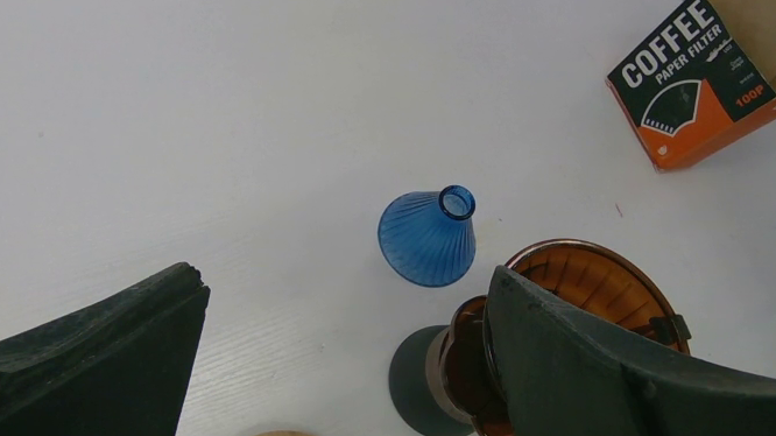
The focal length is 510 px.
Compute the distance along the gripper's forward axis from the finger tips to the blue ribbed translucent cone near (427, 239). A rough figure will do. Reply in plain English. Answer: 174 millimeters.
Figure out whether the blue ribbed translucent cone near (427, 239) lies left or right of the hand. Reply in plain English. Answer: Right, that's it.
